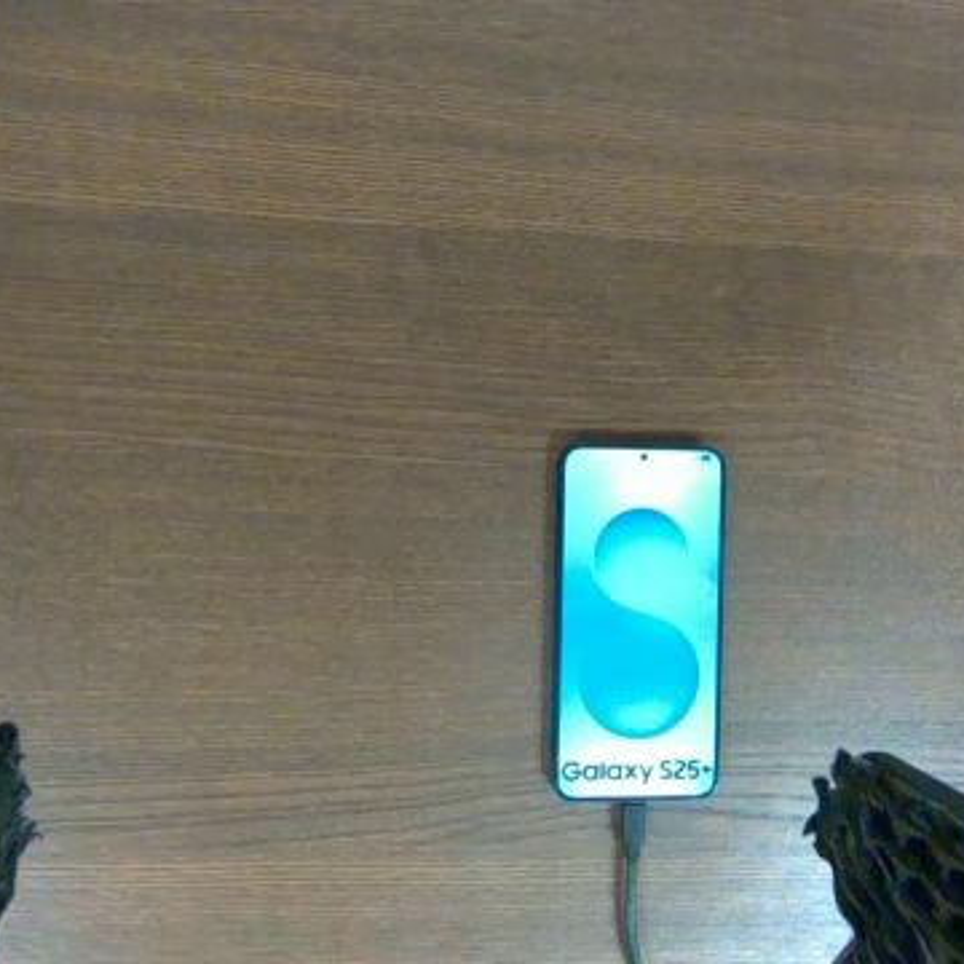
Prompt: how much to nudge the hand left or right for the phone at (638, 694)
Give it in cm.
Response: 8.8 right

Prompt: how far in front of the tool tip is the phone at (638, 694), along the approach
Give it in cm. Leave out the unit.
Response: 23.7

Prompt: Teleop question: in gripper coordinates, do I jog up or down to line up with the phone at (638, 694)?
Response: down

